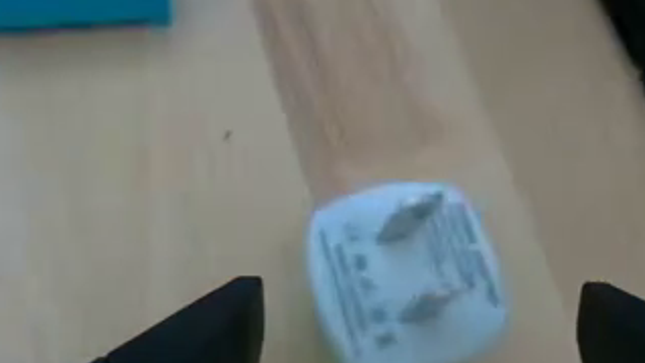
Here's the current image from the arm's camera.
How much distance separates the camera from the point at (542, 276)? Answer in a sentence. Answer: The point at (542, 276) sits about 5.6 in away.
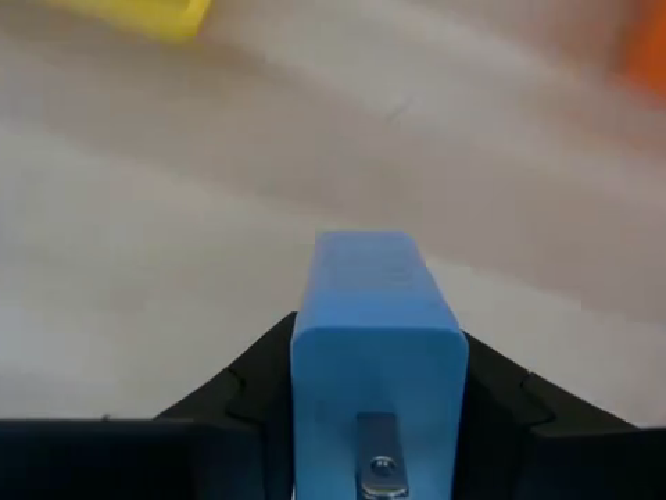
How much distance separates the camera from the light blue block @ (378, 347)? Answer in a sentence. Answer: The light blue block @ (378, 347) sits about 2.7 in away.
